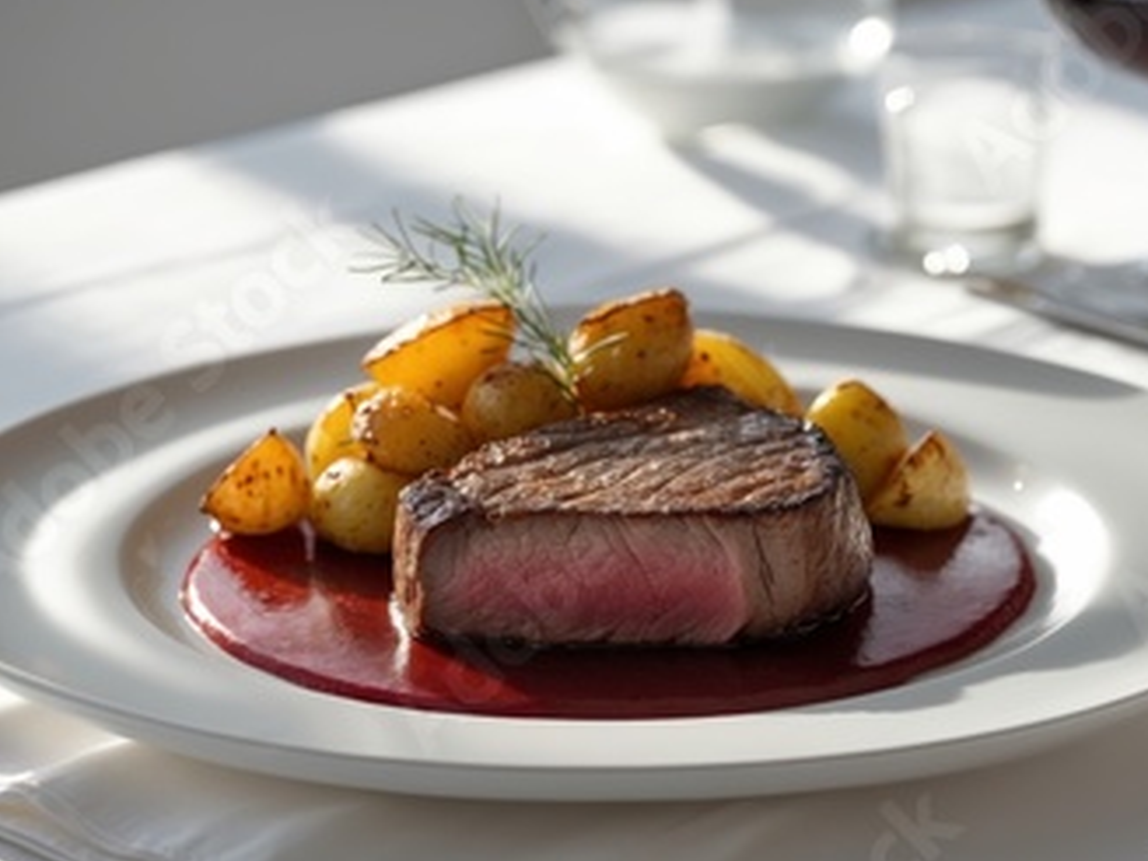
Okay, and how long is the grilled steak? -> About 94 millimetres, I think.
Length of the straight line joining the golden roasted potato near <442, 351> and the dill sprig near <477, 271>? -> Roughly 30 millimetres.
How far off is the grilled steak from whoever took this picture? -> The grilled steak sits about 791 millimetres away.
camera to the dill sprig distance pls -> Approximately 888 millimetres.
